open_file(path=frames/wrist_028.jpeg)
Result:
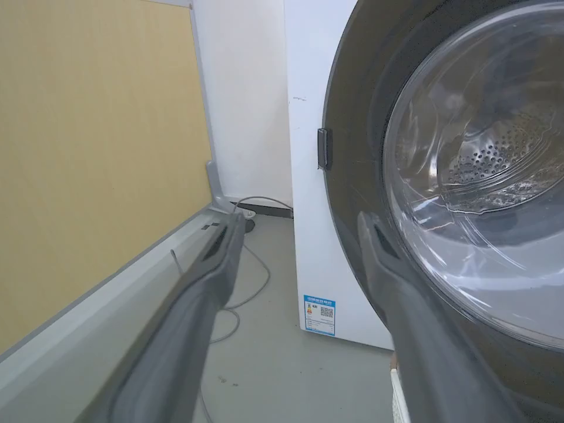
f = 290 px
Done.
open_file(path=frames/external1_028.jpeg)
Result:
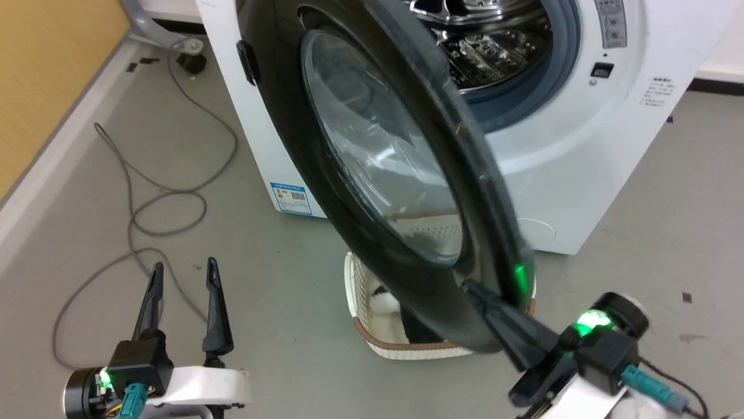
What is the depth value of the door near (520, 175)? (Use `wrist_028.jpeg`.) 15.5 in
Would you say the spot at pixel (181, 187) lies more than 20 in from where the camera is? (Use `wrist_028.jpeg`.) yes
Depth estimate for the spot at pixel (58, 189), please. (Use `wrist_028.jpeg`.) 27.2 in
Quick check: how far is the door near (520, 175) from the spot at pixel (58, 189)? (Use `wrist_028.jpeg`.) 36.3 in
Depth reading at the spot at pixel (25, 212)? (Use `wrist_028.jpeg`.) 25.3 in
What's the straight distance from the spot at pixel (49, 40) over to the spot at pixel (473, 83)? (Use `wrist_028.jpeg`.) 31.8 in
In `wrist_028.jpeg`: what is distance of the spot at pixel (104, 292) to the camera 33.9 in
